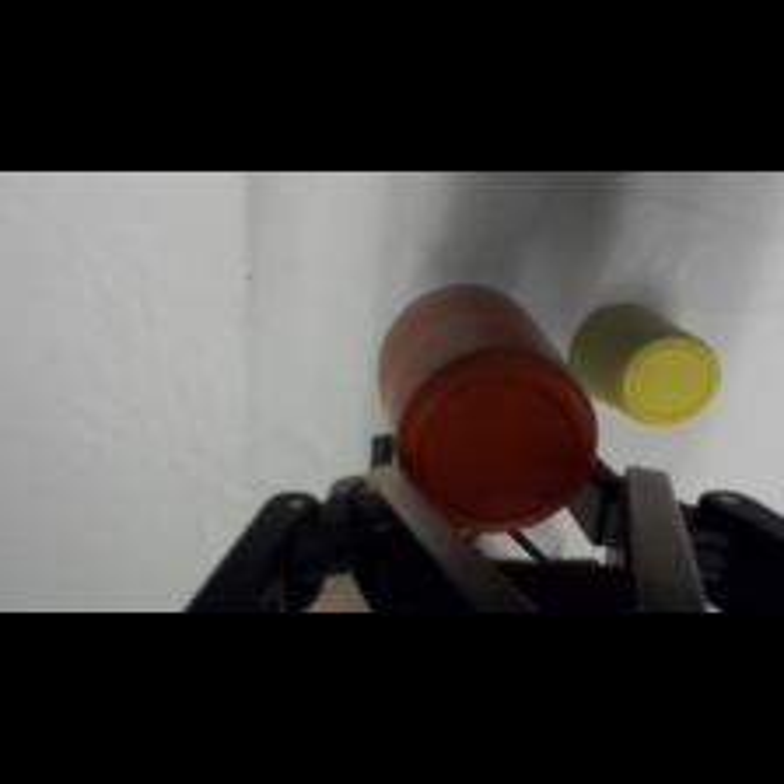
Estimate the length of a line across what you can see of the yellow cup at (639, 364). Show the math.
Physical size: about 9.7 cm
Opposite edges: (579, 327), (704, 404)
Size in the image = sqrt((704 - 579)^2 + (404 - 327)^2) = 147 px
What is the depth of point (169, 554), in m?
0.44
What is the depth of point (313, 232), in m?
0.33
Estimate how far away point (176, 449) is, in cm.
40.0
